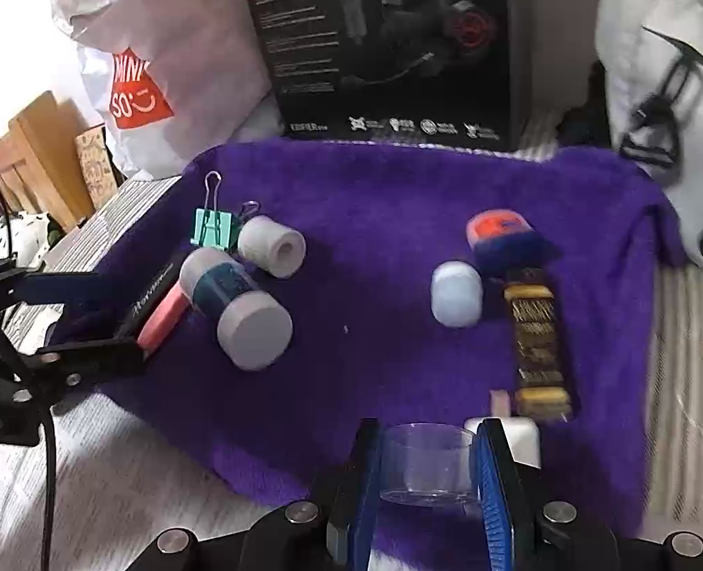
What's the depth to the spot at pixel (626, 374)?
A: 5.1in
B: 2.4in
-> A
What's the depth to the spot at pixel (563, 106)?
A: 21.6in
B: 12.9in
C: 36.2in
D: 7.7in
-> B
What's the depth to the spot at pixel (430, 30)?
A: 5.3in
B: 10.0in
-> B
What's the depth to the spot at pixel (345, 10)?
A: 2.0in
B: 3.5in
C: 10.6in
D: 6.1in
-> C
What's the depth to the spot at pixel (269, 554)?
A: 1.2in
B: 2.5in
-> B
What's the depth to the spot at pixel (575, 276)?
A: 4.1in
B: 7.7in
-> B
